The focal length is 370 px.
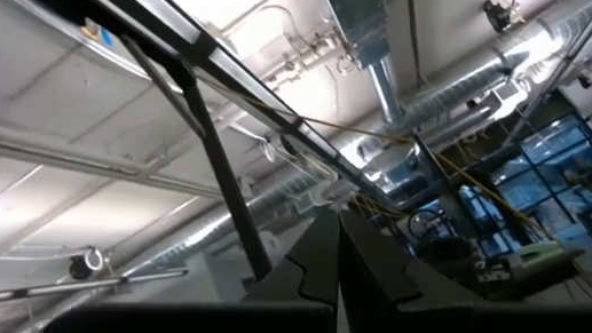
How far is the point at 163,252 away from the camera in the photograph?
535.9cm

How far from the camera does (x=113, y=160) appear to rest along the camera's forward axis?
3557mm

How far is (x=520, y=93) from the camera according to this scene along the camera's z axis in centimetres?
503.9

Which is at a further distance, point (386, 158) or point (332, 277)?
point (386, 158)

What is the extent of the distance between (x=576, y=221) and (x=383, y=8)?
14.451 ft

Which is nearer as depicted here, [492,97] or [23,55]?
[23,55]

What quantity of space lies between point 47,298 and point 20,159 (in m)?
2.872

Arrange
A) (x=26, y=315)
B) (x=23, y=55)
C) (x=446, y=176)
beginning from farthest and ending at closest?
(x=26, y=315), (x=23, y=55), (x=446, y=176)

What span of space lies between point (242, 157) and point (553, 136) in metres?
4.570

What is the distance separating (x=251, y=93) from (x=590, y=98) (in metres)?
5.242

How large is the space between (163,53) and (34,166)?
3084 millimetres

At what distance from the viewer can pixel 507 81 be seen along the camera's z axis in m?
4.874

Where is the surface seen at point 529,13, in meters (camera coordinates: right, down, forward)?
(2.785, -1.827, 4.262)

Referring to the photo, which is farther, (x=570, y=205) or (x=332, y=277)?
(x=570, y=205)

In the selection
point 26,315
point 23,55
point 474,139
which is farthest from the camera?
point 474,139

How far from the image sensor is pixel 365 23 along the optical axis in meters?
2.781

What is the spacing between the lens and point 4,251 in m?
4.262

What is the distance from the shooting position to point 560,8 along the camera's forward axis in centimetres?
412.4

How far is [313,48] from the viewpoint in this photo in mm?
3300

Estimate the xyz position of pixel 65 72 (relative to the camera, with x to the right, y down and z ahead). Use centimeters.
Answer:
(-162.1, -66.4, 263.4)

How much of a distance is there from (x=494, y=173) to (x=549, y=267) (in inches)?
209.23

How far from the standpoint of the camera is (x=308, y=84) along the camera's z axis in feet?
12.316

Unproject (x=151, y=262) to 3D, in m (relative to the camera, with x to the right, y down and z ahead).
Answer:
(-2.073, 1.385, 5.415)
